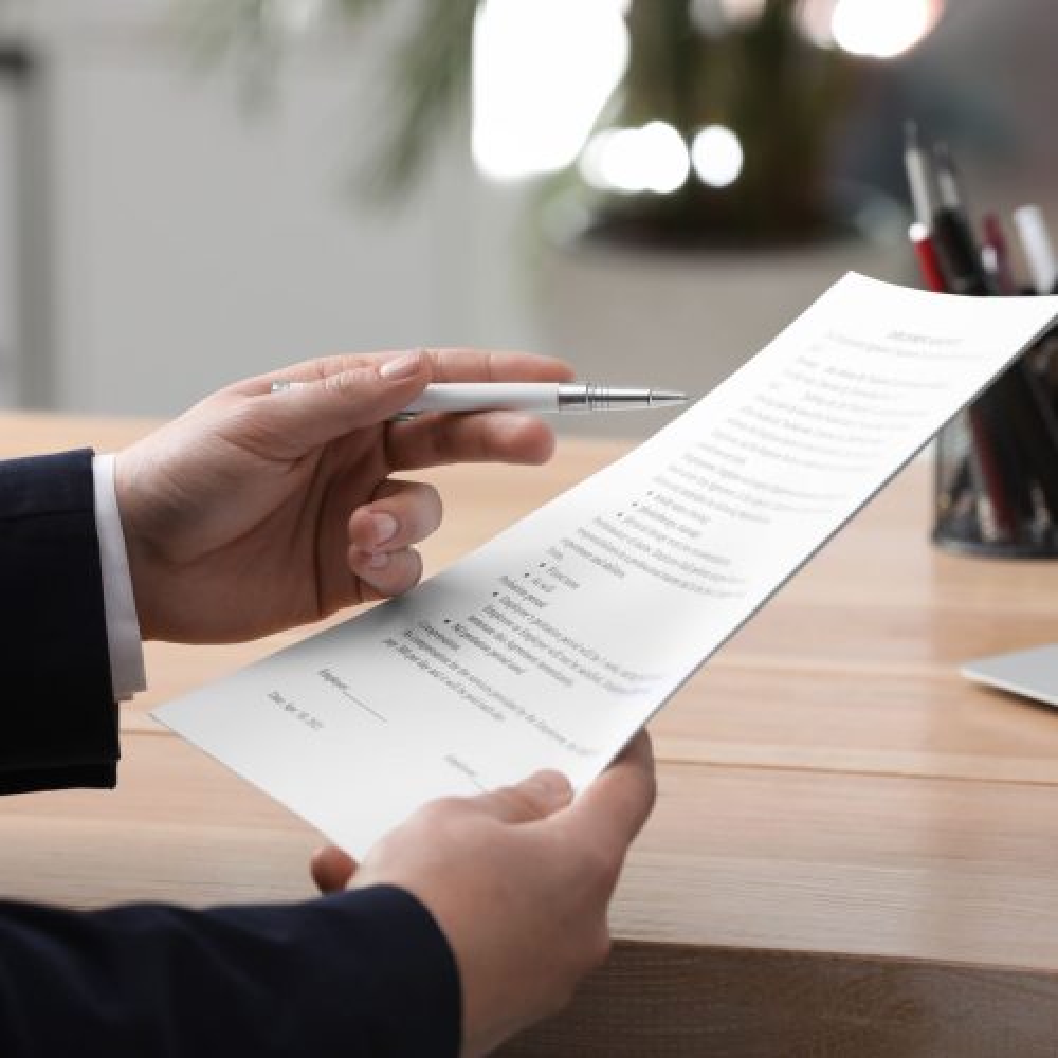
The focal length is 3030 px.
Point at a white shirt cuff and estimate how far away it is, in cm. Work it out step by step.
Pixel: (117, 587)
Edge pixels: (100, 455), (130, 697)
Size in the image = sqrt((130 - 100)^2 + (697 - 455)^2) = 244 px
Actual size: about 7.9 cm
Depth = focal length * actual size / size in the image = 3030 * 7.9 / 244 = 98.1 cm
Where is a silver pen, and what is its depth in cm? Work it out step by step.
Pixel: (534, 398)
Edge pixels: (271, 386), (686, 398)
Size in the image = sqrt((686 - 271)^2 + (398 - 386)^2) = 415 px
Actual size: about 13.4 cm
Depth = focal length * actual size / size in the image = 3030 * 13.4 / 415 = 97.8 cm
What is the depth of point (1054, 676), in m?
1.053
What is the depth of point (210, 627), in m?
1.018
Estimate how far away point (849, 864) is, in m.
0.919
